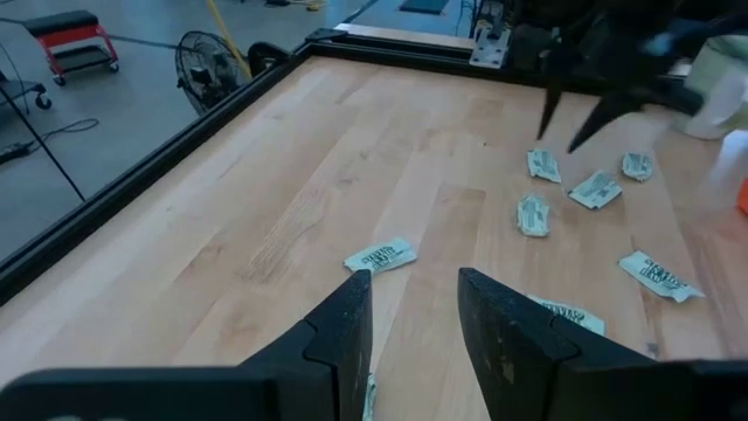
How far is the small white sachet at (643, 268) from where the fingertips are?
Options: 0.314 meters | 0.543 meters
0.314 meters
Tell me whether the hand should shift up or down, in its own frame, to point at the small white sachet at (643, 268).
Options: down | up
down
